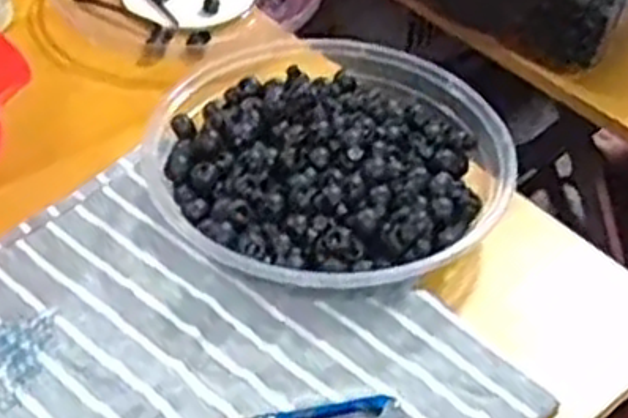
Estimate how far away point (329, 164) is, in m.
0.551
